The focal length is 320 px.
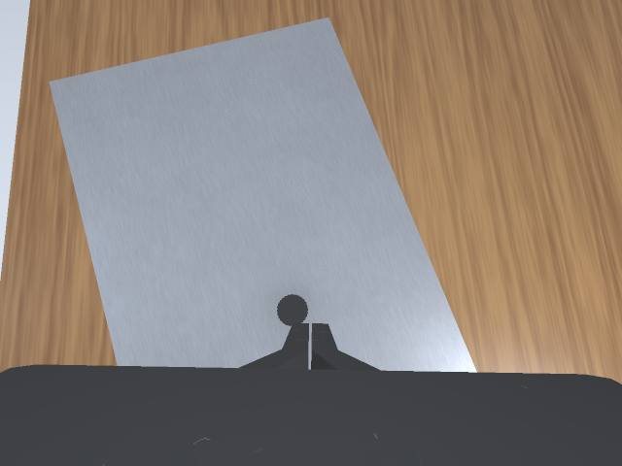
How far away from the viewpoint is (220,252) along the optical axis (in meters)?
0.380

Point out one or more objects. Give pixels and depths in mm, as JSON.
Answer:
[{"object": "cap", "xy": [292, 310], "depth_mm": 346}]

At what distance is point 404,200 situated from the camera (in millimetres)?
413

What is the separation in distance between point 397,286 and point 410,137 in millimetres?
202

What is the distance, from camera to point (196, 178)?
0.395 meters

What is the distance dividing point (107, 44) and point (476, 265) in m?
0.560

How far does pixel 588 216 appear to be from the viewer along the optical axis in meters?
0.432

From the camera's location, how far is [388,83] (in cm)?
44.6

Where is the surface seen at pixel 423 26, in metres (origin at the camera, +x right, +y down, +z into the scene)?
(0.165, -0.304, 0.470)

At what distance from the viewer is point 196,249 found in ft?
1.241

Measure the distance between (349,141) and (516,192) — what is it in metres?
0.236

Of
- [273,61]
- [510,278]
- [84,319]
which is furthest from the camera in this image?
[273,61]

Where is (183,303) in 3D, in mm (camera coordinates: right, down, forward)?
(-146, 81, 365)

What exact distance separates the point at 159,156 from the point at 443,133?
1.229 feet

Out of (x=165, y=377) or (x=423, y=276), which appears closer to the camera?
(x=165, y=377)

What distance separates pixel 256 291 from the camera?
374 millimetres

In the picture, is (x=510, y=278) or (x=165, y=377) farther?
(x=510, y=278)

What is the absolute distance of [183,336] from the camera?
35.8 cm
